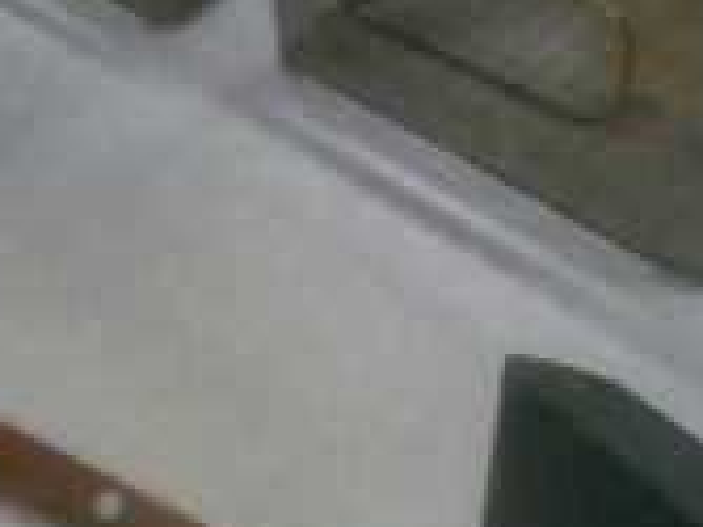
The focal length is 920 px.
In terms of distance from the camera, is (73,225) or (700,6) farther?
(73,225)

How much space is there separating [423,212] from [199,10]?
126 mm

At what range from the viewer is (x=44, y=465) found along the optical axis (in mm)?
191

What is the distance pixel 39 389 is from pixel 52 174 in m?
0.082

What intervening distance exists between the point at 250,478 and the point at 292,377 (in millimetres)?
30

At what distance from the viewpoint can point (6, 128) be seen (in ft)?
0.946

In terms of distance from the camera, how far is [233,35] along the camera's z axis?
1.043 feet

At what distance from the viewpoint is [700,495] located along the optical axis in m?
0.078

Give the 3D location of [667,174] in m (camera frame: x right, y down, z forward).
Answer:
(0.067, -0.019, 0.224)

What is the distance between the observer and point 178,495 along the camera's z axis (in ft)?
0.652

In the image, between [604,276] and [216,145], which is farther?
[216,145]

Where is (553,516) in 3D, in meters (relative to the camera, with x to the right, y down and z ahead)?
(0.019, 0.024, 0.091)

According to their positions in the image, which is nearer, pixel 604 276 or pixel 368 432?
pixel 368 432

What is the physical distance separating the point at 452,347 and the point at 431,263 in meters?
0.028

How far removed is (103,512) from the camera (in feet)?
0.600

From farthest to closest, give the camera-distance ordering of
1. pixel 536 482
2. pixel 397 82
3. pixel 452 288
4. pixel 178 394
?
pixel 397 82, pixel 452 288, pixel 178 394, pixel 536 482

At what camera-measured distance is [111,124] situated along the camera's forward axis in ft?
0.945

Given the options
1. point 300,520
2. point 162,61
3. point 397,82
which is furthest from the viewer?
point 162,61

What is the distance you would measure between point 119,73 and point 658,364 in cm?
18.8

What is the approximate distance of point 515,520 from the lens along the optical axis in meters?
0.097

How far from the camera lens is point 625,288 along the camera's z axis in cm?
24.0

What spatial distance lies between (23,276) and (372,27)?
11.8 centimetres

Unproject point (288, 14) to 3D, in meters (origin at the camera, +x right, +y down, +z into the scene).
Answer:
(-0.020, -0.075, 0.287)
